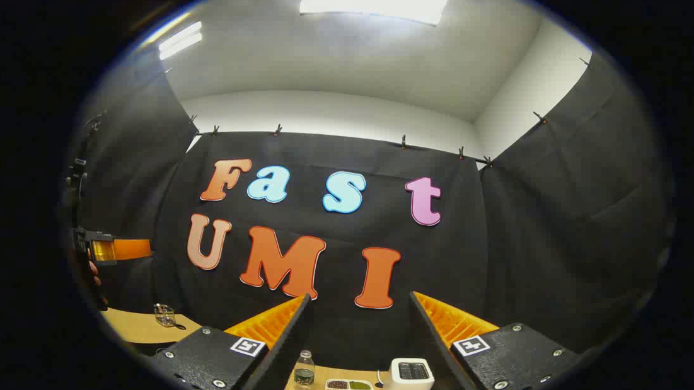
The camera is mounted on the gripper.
### Work out which of the surface at x=492, y=151 and the surface at x=361, y=86 is closer to the camera.
the surface at x=492, y=151

### depth from camera for the surface at x=370, y=111
approx. 2.3 meters

### Quick one: the surface at x=340, y=315 or the surface at x=252, y=168, which is farther out from the camera?
the surface at x=252, y=168

